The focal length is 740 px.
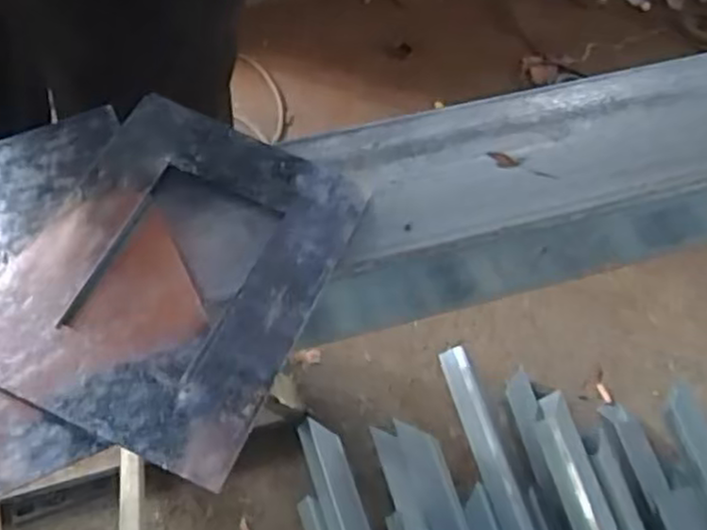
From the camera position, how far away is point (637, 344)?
1.183 metres

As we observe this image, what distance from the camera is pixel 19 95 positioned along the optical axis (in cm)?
82.6

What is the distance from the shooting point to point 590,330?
3.976 feet

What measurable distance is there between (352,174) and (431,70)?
4.002ft

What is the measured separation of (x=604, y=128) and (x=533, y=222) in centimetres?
7.0

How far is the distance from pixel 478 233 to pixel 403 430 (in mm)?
668

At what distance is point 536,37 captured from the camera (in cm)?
154.0

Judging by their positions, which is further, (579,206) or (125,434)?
(579,206)

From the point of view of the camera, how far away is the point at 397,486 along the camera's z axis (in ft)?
3.133

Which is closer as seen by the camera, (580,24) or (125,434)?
(125,434)

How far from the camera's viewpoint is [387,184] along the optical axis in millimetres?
346

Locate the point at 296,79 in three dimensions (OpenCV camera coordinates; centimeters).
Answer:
(-11.1, -36.3, 143.7)

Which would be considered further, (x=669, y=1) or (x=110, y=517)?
(x=669, y=1)

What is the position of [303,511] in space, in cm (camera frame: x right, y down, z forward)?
(-6.9, 34.0, 101.4)

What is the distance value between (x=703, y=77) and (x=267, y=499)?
83.0 cm

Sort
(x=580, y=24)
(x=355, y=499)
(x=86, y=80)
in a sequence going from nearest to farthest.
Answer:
(x=86, y=80)
(x=355, y=499)
(x=580, y=24)

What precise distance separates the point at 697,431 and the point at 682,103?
31.83 inches

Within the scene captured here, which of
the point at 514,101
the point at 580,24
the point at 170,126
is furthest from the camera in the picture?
the point at 580,24

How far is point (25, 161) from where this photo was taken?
335 millimetres

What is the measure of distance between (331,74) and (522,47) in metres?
0.400

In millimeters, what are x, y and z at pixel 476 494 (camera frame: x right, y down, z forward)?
(158, 296, 955)

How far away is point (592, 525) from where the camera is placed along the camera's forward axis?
0.946 meters

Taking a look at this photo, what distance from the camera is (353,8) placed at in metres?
1.555
